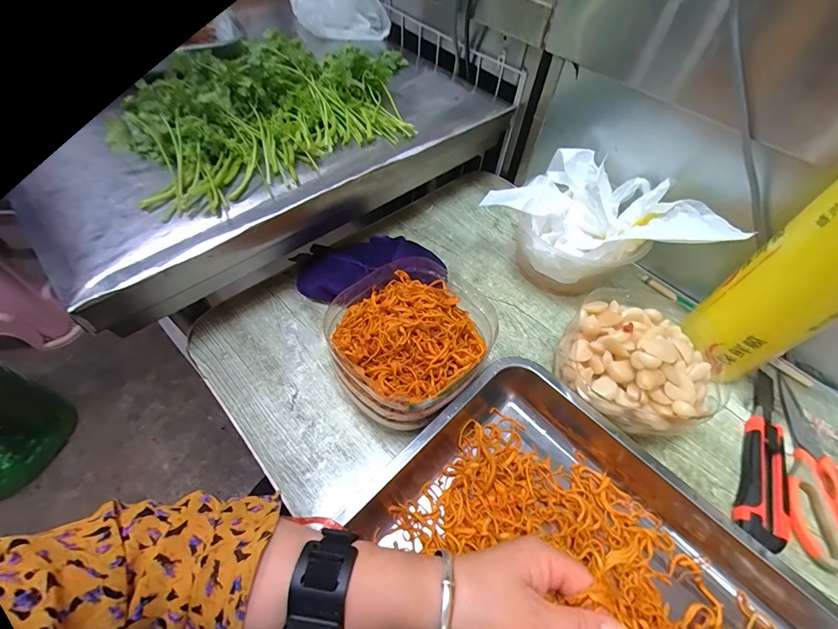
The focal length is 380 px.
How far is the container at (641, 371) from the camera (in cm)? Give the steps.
Edge pixels: (573, 316), (707, 420)
Actual size parallel to the image plane ≈ 18.3 cm
Size in pixels = sqrt((707 - 573)^2 + (420 - 316)^2) = 170 px
Depth = focal length * actual size / size in pixels = 380 * 18.3 / 170 = 40.9 cm
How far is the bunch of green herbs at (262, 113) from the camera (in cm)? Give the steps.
Edge pixels: (141, 158), (402, 54)
Actual size parallel to the image plane ≈ 34.6 cm
Size in pixels = sqrt((402 - 141)^2 + (158 - 54)^2) = 281 px
Depth = focal length * actual size / size in pixels = 380 * 34.6 / 281 = 46.8 cm
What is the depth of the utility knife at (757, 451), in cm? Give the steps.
Edge pixels: (760, 370), (772, 553)
Actual size parallel to the image plane ≈ 19.1 cm
Size in pixels = sqrt((772 - 760)^2 + (553 - 370)^2) = 183 px
Depth = focal length * actual size / size in pixels = 380 * 19.1 / 183 = 39.7 cm
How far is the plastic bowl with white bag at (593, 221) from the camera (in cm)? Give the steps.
Edge pixels: (480, 203), (751, 235)
Actual size parallel to the image plane ≈ 35.0 cm
Size in pixels = sqrt((751 - 480)^2 + (235 - 203)^2) = 273 px
Depth = focal length * actual size / size in pixels = 380 * 35.0 / 273 = 48.7 cm
